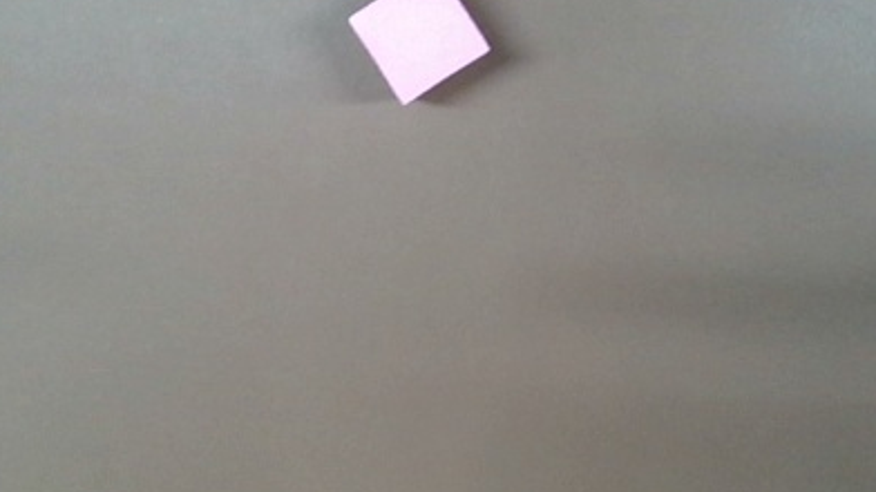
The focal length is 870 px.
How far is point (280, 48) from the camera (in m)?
0.571
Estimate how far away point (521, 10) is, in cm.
55.5
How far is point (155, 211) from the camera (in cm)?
60.1
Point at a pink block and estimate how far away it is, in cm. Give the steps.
Location: (421, 36)
Endpoints: (376, 60), (460, 6)
Apparent size = sqrt((460 - 376)^2 + (60 - 6)^2) = 100 px
Real size ≈ 5.8 cm
Depth = focal length * real size / apparent size = 870 * 5.8 / 100 = 50.5 cm
